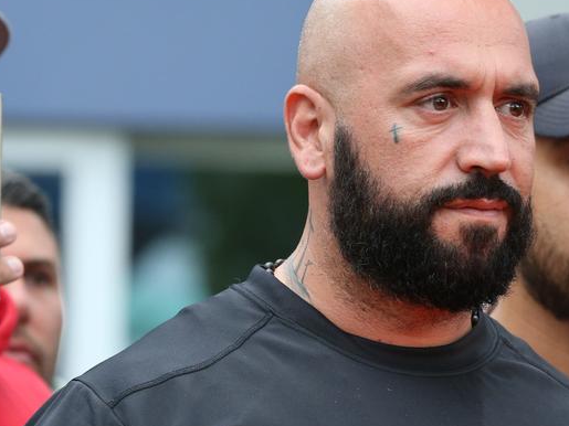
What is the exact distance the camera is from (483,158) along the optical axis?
4439mm

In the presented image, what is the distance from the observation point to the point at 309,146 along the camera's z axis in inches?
187

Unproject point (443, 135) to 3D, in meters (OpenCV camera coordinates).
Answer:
(0.21, -0.10, 4.51)

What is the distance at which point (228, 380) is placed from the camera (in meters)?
4.30

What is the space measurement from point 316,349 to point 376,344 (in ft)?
0.31

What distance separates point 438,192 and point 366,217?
0.11 m

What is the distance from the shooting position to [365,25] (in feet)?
15.3

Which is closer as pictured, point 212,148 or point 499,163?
point 499,163

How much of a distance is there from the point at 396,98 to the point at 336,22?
9.5 inches

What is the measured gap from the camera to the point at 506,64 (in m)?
4.60

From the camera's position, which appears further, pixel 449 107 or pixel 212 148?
pixel 212 148

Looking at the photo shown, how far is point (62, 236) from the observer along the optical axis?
520 inches

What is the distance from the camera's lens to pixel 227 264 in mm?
13527

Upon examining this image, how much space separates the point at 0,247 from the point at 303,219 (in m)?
9.05

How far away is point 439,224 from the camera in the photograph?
14.6 feet

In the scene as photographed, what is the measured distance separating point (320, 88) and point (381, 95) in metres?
0.18

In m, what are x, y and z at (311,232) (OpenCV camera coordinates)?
(0.04, 0.03, 4.74)

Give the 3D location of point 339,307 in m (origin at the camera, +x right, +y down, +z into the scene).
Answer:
(0.07, 0.13, 4.58)

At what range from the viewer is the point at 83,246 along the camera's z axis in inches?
518

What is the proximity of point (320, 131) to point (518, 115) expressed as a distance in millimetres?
274

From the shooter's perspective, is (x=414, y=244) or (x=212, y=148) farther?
(x=212, y=148)
